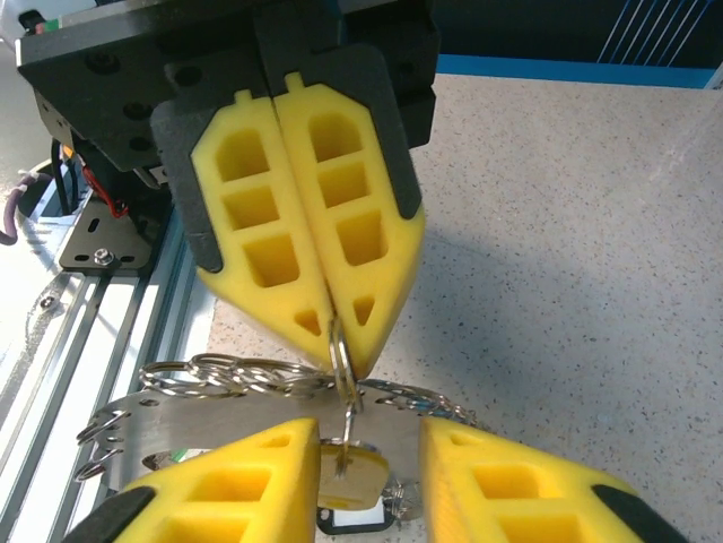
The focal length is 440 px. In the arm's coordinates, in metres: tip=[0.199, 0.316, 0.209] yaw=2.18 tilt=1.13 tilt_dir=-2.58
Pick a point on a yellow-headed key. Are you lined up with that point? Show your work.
Yellow-headed key: at (359, 481)
Going straight down, the gripper lands at: (360, 471)
Error right in the image ~ 0.001 m
Error up in the image ~ -0.001 m
Image right, in the arm's axes = (cos(yaw), sin(yaw)) = (cos(2.18), sin(2.18)) = (-0.572, 0.820)
Image up, in the arm's axes = (-sin(yaw), cos(yaw)) = (-0.820, -0.572)
Move = error right * image right + error up * image up = 0.001 * (-0.572, 0.820) + (-0.001) * (-0.820, -0.572) = (0.000, 0.001) m
Goal = tip + move = (0.199, 0.316) + (0.000, 0.001) = (0.199, 0.317) m
Distance to move = sqrt(0.000**2 + 0.001**2) = 0.001 m
Lined up (within 0.02 m)? 0.001 < 0.02, so yes
